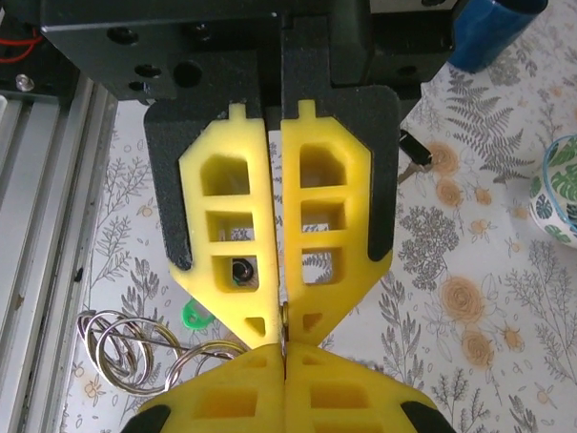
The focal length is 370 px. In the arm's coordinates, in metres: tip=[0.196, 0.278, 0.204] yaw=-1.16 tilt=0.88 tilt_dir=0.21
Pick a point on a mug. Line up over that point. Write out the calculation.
Mug: at (496, 16)
Spot straight below the gripper: (220, 378)
Offset right in the image: about 0.256 m
Offset up in the image: about 0.332 m
Image right, in the arm's axes = (cos(yaw), sin(yaw)) = (cos(-1.16), sin(-1.16)) = (0.399, -0.917)
Image up, in the arm's axes = (-sin(yaw), cos(yaw)) = (0.917, 0.399)
Move = offset right * image right + offset up * image up = 0.256 * (0.399, -0.917) + 0.332 * (0.917, 0.399) = (0.407, -0.102) m
Target = tip + move = (0.196, 0.278) + (0.407, -0.102) = (0.603, 0.176) m
Length of the move = sqrt(0.407^2 + (-0.102)^2) = 0.420 m
Lined up before moving (within 0.02 m)? 0.420 >= 0.02, so no
